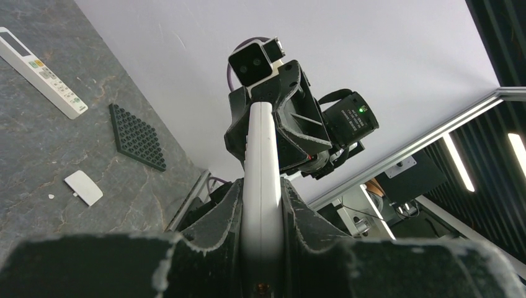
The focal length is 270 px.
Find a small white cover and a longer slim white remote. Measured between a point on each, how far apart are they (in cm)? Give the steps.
Small white cover: pixel (83, 187), depth ≈ 37.0 cm
Longer slim white remote: pixel (40, 71), depth ≈ 39.9 cm
Difference in the image plane ≈ 19.1 cm
Depth difference = 39.9 - 37.0 = 2.9 cm
Total distance = √(difference in the image plane² + depth difference²) = √(19.1² + 2.9²) = 19.3 cm
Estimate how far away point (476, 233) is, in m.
4.019
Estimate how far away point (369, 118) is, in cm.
31.9
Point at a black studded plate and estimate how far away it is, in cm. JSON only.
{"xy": [138, 136], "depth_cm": 56.8}
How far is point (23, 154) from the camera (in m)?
0.323
